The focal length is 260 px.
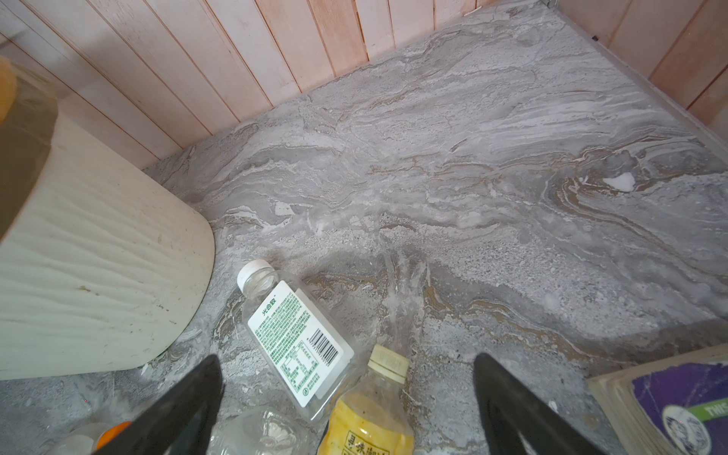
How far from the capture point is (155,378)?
0.31 m

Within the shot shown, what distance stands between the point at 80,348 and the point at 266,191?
0.25 meters

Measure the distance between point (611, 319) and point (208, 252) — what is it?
16.54 inches

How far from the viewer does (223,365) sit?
0.28 meters

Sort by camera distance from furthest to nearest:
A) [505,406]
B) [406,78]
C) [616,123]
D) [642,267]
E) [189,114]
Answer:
[189,114], [406,78], [616,123], [642,267], [505,406]

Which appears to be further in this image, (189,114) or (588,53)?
(189,114)

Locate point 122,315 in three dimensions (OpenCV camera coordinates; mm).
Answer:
(-222, 86, 253)

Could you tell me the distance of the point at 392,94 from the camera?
14.87 inches

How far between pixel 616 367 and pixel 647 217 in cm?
12.2

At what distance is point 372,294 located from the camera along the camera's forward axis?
0.859ft

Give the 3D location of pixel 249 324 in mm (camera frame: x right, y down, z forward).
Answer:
(-93, 92, 247)

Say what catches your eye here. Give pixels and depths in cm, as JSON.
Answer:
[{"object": "table", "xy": [472, 197], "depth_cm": 27.0}, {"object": "yellow bottle", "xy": [368, 421], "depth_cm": 16.9}]

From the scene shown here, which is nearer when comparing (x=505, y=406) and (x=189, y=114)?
(x=505, y=406)

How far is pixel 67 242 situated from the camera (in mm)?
205

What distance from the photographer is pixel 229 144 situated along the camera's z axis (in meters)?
0.46

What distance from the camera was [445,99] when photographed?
13.37 inches

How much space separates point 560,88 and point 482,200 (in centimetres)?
16.1

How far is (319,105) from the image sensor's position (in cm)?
42.4
